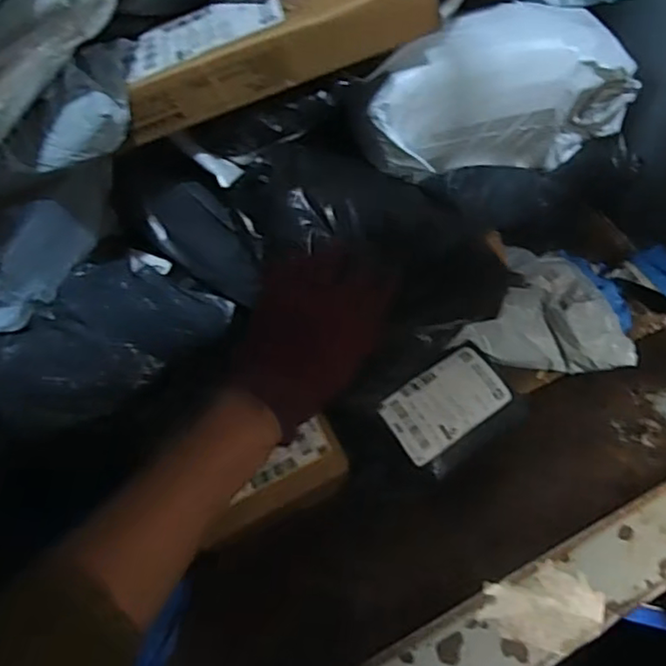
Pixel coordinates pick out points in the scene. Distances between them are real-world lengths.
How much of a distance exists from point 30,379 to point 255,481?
200mm

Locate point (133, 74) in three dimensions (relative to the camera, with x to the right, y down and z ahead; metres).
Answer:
(-0.148, -0.197, 0.484)

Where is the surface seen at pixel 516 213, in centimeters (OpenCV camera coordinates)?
(20.3, -13.2, 64.8)

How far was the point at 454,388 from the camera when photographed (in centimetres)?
61.8

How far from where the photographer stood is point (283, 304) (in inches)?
18.37

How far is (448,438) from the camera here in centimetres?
59.0

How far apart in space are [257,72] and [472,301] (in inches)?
10.12

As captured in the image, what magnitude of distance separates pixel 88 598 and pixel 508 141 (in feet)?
1.668

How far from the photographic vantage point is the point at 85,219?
588mm

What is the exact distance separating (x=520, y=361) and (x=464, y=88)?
0.298 m

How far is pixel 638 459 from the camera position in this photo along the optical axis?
1.814ft

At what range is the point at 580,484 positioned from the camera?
0.542 metres

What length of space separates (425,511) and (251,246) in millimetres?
279

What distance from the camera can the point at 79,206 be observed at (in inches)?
22.60

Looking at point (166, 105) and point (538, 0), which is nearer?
point (166, 105)

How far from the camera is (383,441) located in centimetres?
59.2

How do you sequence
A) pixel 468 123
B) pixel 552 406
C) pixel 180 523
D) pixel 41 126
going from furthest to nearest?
pixel 552 406, pixel 468 123, pixel 41 126, pixel 180 523

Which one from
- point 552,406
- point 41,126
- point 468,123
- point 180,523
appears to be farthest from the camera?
point 552,406

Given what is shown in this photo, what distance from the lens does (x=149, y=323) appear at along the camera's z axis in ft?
1.897

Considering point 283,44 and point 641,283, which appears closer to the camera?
point 283,44

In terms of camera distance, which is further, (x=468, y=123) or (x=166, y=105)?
(x=468, y=123)

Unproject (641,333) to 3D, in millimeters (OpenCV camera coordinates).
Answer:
(384, 0, 715)

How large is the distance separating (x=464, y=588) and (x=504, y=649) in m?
0.052
